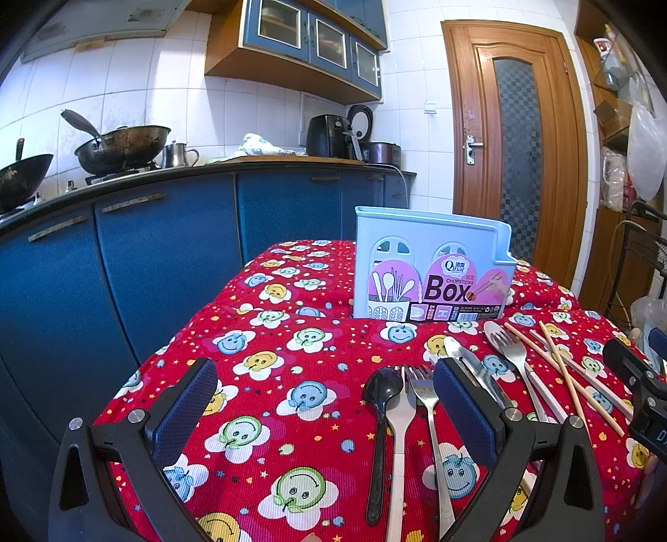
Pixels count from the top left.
For pixel <488, 151> and pixel <151, 342>, how much farther from the camera is the first? Use millimetres. Leave out the unit.
Answer: 588
Is the separation between pixel <153, 382> and the camera under 120mm? (yes/no)
Answer: No
How far are pixel <153, 382> and pixel <337, 70> from each other? Use millimetres. Leave out the unit.
Answer: 1486
